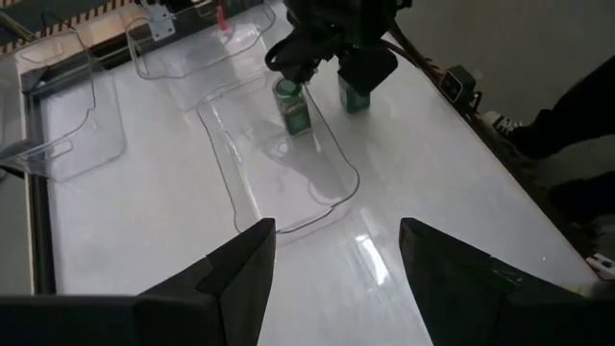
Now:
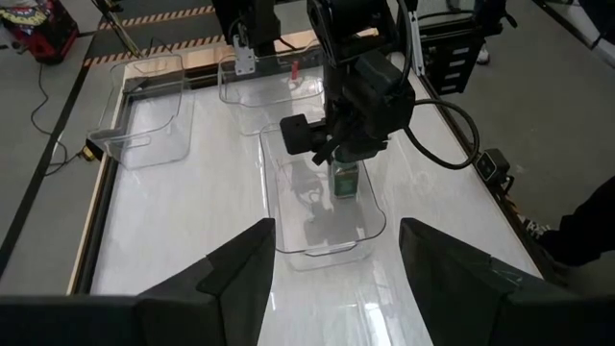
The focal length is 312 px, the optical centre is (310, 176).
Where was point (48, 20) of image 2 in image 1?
out of view
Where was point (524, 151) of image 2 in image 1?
[479, 55]
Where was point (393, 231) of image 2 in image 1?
[368, 179]
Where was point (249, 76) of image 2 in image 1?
[170, 39]
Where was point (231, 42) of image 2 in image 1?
[138, 2]
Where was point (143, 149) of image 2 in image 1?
[70, 155]
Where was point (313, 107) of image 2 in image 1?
[256, 58]
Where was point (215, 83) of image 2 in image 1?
[129, 57]
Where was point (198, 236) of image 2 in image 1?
[162, 238]
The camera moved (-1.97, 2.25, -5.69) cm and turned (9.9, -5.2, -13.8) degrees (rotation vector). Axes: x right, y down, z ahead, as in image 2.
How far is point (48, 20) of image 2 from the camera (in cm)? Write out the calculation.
Match in image 1: out of view, so can't triangulate
Depth ≈ 247.9 cm
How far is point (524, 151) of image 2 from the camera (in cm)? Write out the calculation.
Match in image 1: (479, 55)
Lens distortion: small
With the camera's turn undone = (479, 55) rotated by (-9.9, 5.2, 13.8) degrees = (528, 155)
Parallax in x = 528 - 524 = 4 px, too small to triangulate
Depth ≈ 166.6 cm
